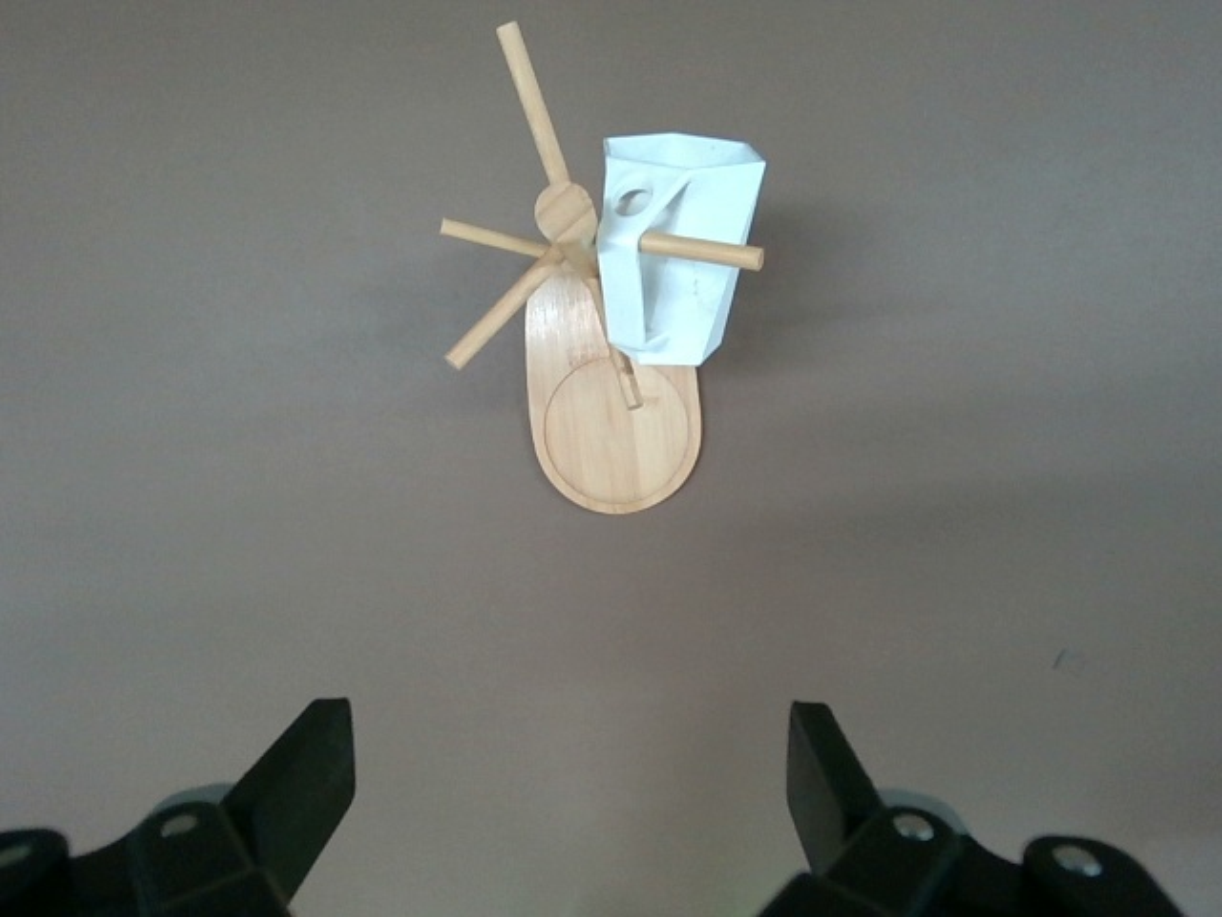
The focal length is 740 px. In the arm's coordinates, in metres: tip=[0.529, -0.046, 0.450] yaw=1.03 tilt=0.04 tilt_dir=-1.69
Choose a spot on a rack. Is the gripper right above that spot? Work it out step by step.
Rack: at (611, 430)
Where the gripper would land: (627, 484)
Offset right in the picture ≈ -0.012 m
Offset up in the picture ≈ 0.044 m
Picture right, in the arm's axes = (cos(yaw), sin(yaw)) = (cos(1.03), sin(1.03)) = (0.515, 0.857)
Picture up, in the arm's axes = (-sin(yaw), cos(yaw)) = (-0.857, 0.515)
Move = offset right * picture right + offset up * picture up = -0.012 * (0.515, 0.857) + 0.044 * (-0.857, 0.515) = (-0.044, 0.012) m
New position = tip + move = (0.529, -0.046) + (-0.044, 0.012) = (0.485, -0.034) m
Distance to move = sqrt((-0.044)^2 + 0.012^2) = 0.046 m
Lined up (within 0.02 m)? 0.046 >= 0.02, so no
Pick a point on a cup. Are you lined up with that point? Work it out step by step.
Cup: at (692, 193)
Where the gripper would land: (627, 484)
Offset right in the picture ≈ 0.039 m
Offset up in the picture ≈ 0.168 m
Picture right, in the arm's axes = (cos(yaw), sin(yaw)) = (cos(1.03), sin(1.03)) = (0.515, 0.857)
Picture up, in the arm's axes = (-sin(yaw), cos(yaw)) = (-0.857, 0.515)
Move = offset right * picture right + offset up * picture up = 0.039 * (0.515, 0.857) + 0.168 * (-0.857, 0.515) = (-0.124, 0.120) m
New position = tip + move = (0.529, -0.046) + (-0.124, 0.120) = (0.405, 0.074) m
Distance to move = sqrt((-0.124)^2 + 0.120^2) = 0.173 m
Lined up (within 0.02 m)? 0.173 >= 0.02, so no
